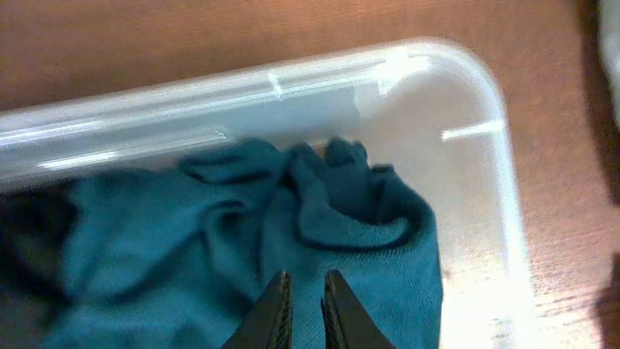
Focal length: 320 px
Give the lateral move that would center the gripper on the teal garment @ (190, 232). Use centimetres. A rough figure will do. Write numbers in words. Seven centimetres left.
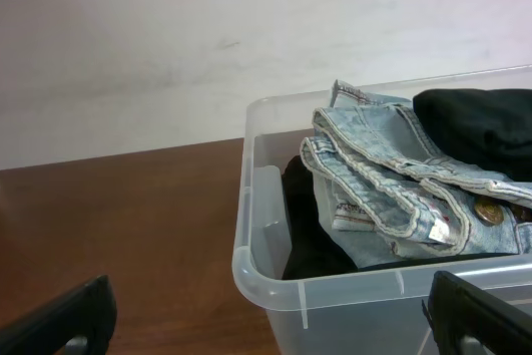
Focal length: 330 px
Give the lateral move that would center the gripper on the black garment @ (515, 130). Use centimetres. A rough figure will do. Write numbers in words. Sixteen centimetres right.
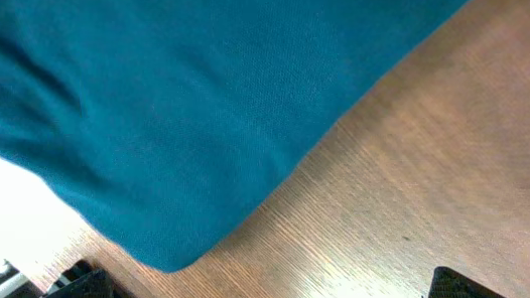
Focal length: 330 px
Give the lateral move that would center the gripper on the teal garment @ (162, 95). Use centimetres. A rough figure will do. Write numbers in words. Five centimetres left.
